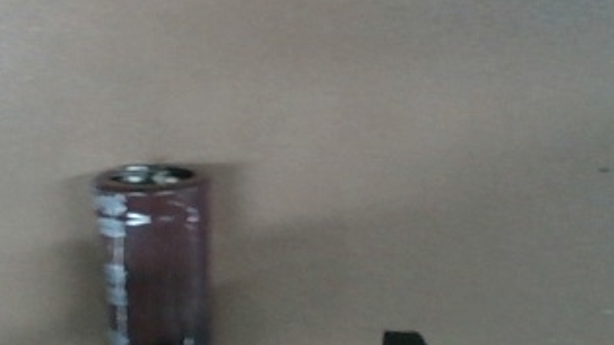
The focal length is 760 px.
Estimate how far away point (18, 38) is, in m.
0.201
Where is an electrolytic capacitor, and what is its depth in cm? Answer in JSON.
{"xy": [155, 302], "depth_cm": 17.9}
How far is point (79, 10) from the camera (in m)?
0.201
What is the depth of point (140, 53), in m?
0.202
